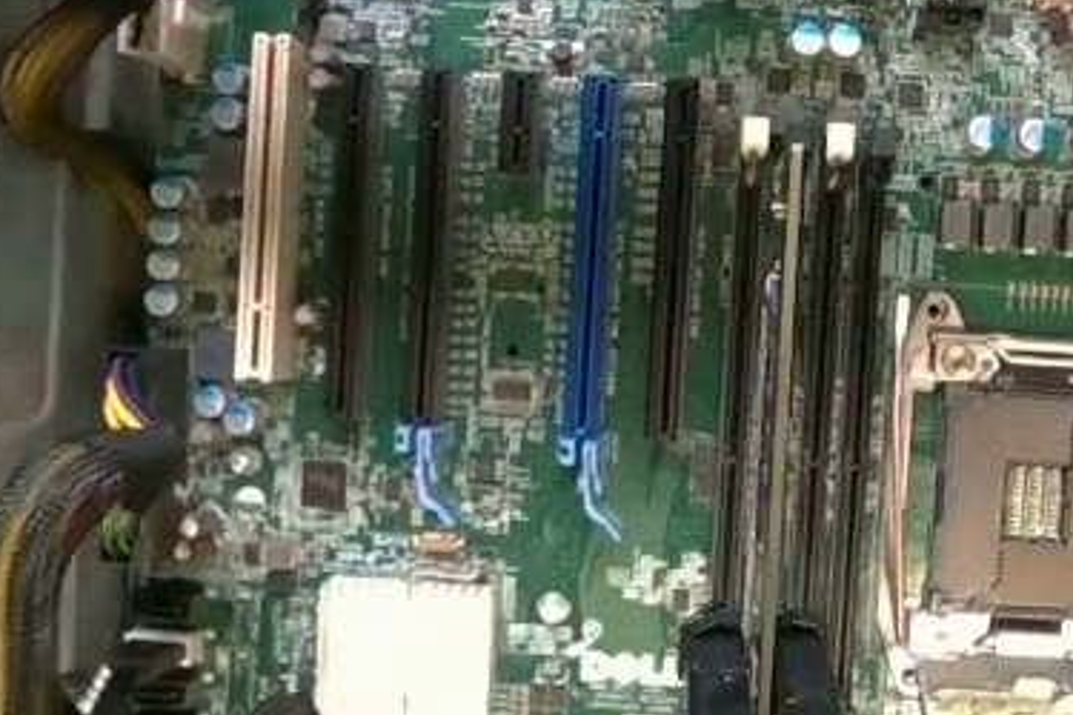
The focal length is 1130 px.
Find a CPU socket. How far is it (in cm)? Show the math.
Position in the image: (1040, 499)
Edges: (1033, 658), (1045, 338)
Size in the image = √((1045 − 1033)² + (658 − 338)²) = 320 px
True size ≈ 8.1 cm
Depth = focal length × true size ÷ size in the image = 1130 × 8.1 ÷ 320 = 28.6 cm
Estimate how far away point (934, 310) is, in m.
0.29
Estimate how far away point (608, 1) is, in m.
0.29
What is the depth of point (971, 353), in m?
0.28
